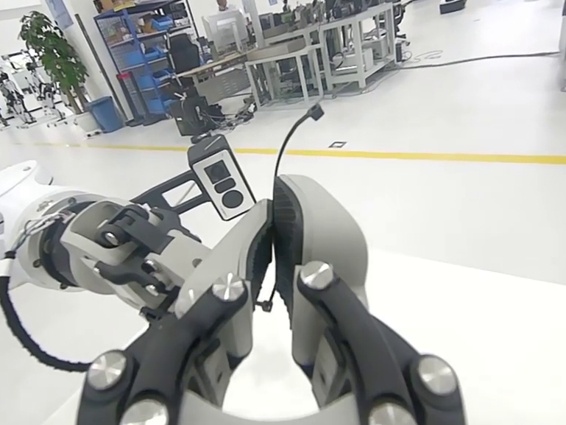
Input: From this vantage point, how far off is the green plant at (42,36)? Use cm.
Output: Roughly 448.6 centimetres from the viewpoint.
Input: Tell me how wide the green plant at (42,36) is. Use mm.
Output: Around 510 millimetres, I'd say.
